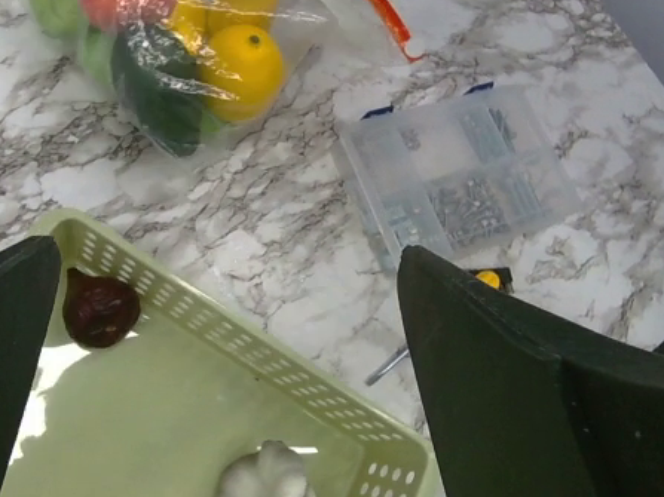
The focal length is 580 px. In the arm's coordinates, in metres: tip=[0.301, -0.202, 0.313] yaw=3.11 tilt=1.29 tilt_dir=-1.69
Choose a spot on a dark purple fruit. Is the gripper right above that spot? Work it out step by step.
Dark purple fruit: at (103, 306)
Where the gripper would land: (129, 371)
Offset right in the picture ≈ -0.022 m
Offset up in the picture ≈ 0.035 m
Picture right, in the arm's axes = (cos(yaw), sin(yaw)) = (cos(3.11), sin(3.11)) = (-1.000, 0.032)
Picture up, in the arm's axes = (-sin(yaw), cos(yaw)) = (-0.032, -1.000)
Move = offset right · picture right + offset up · picture up = -0.022 · (-1.000, 0.032) + 0.035 · (-0.032, -1.000) = (0.021, -0.036) m
Goal = tip + move = (0.301, -0.202) + (0.021, -0.036) = (0.322, -0.238) m
Distance to move = √(0.021² + (-0.036)²) = 0.042 m
Lined up (within 0.02 m)? 0.042 ≥ 0.02, so no
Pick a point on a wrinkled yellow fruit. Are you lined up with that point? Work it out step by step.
Wrinkled yellow fruit: at (241, 60)
Where the gripper would land: (129, 371)
Offset right in the picture ≈ 0.056 m
Offset up in the picture ≈ 0.203 m
Picture right, in the arm's axes = (cos(yaw), sin(yaw)) = (cos(3.11), sin(3.11)) = (-1.000, 0.032)
Picture up, in the arm's axes = (-sin(yaw), cos(yaw)) = (-0.032, -1.000)
Move = offset right · picture right + offset up · picture up = 0.056 · (-1.000, 0.032) + 0.203 · (-0.032, -1.000) = (-0.062, -0.201) m
Goal = tip + move = (0.301, -0.202) + (-0.062, -0.201) = (0.239, -0.403) m
Distance to move = √((-0.062)² + (-0.201)²) = 0.210 m
Lined up (within 0.02 m)? 0.210 ≥ 0.02, so no
